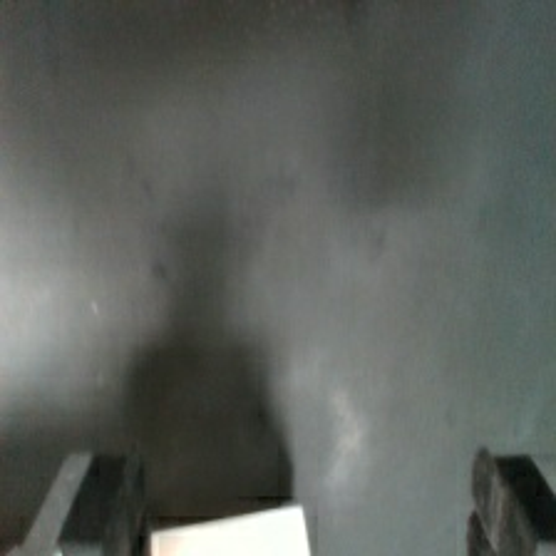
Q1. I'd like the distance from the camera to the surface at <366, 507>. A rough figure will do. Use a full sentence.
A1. From the lens, the surface at <366, 507> is about 13cm away.

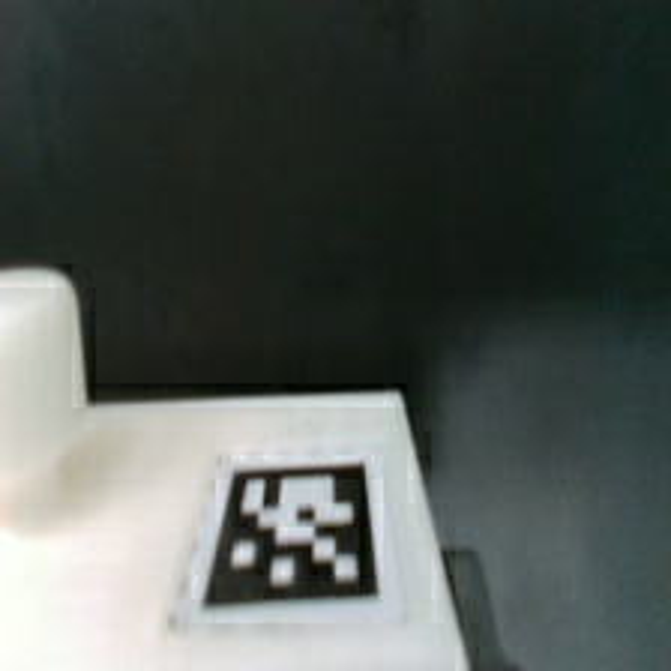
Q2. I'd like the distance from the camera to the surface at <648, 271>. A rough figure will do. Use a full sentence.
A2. From the lens, the surface at <648, 271> is about 9cm away.

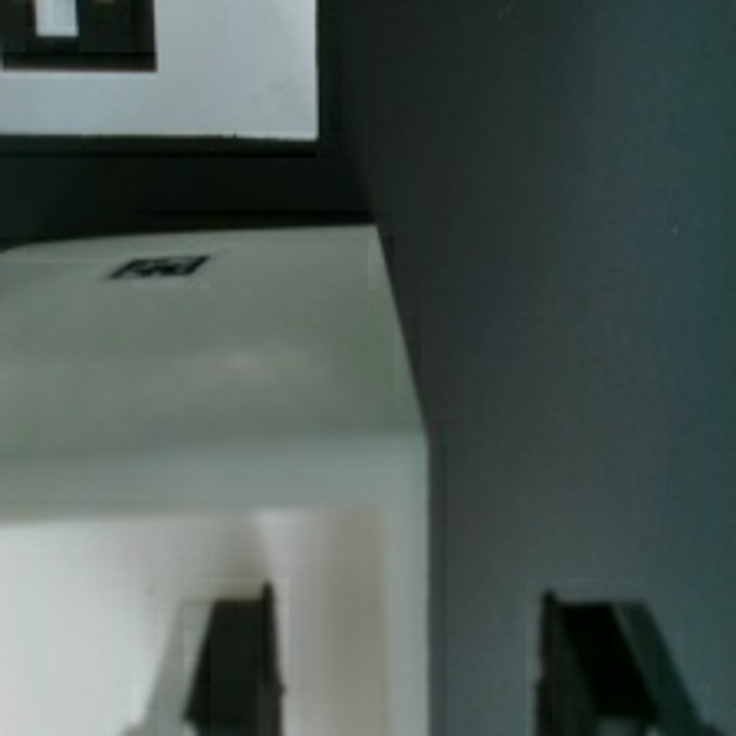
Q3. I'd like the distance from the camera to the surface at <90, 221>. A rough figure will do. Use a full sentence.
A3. From the lens, the surface at <90, 221> is about 17cm away.

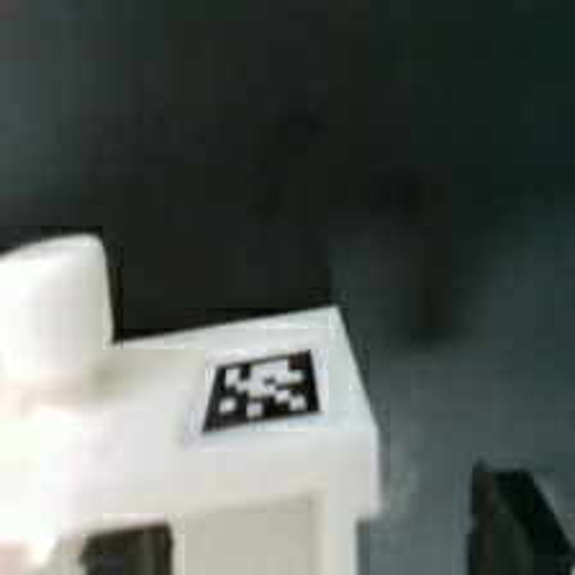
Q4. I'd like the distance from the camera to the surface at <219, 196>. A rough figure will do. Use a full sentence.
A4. From the lens, the surface at <219, 196> is about 10cm away.

